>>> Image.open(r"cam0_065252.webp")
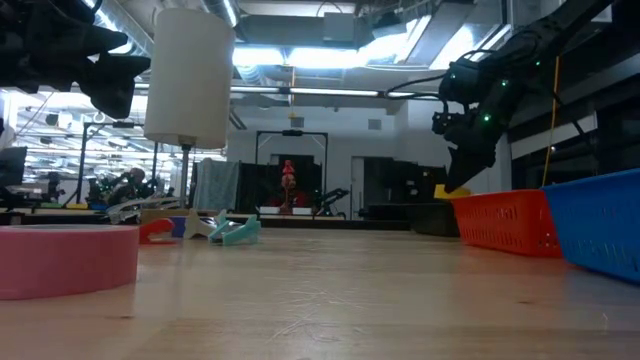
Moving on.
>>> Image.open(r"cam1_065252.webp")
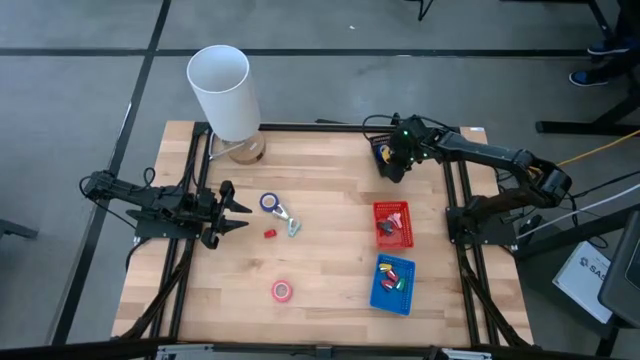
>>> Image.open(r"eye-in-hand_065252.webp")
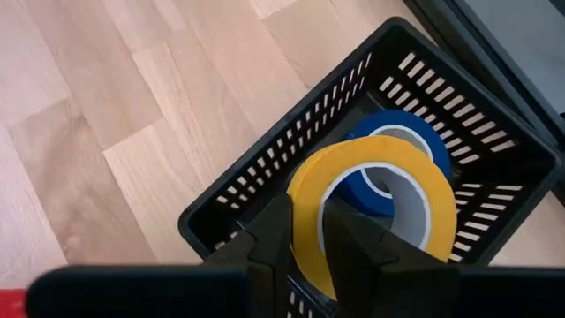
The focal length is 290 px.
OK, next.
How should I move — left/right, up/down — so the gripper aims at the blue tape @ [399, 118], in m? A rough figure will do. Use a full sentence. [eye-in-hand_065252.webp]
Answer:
To line the gripper up with the blue tape @ [399, 118], it should move 0.05 m right and 0.02 m up.
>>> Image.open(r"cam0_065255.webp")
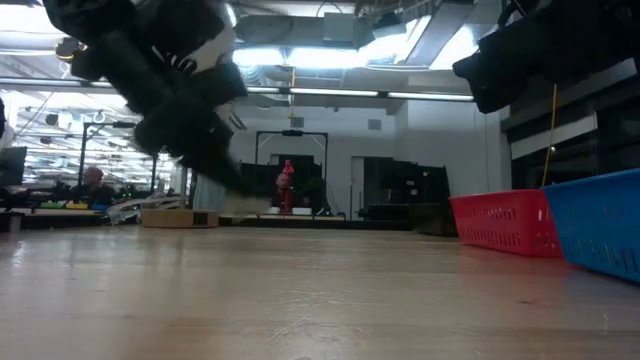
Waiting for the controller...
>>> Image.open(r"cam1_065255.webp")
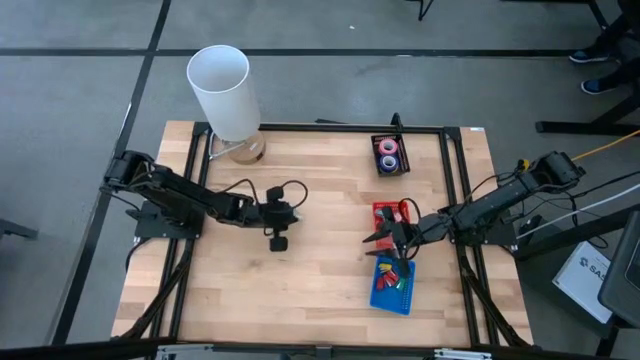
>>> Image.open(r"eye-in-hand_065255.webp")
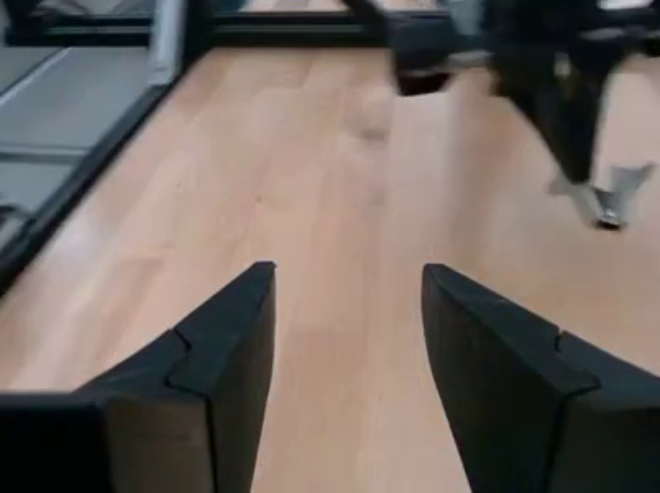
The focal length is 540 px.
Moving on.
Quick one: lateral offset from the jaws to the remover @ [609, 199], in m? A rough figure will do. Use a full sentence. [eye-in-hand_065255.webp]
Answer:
Measured left/right from the fingertips, the remover @ [609, 199] sits 0.19 m right.
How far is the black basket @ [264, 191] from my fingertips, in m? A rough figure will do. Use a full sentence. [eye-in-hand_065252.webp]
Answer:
The distance separating the black basket @ [264, 191] from the fingertips is 0.07 m.
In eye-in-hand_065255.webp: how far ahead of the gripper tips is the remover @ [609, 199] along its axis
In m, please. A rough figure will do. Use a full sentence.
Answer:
The remover @ [609, 199] lies ahead of the gripper tips, along the gripper axis, by 0.23 m.
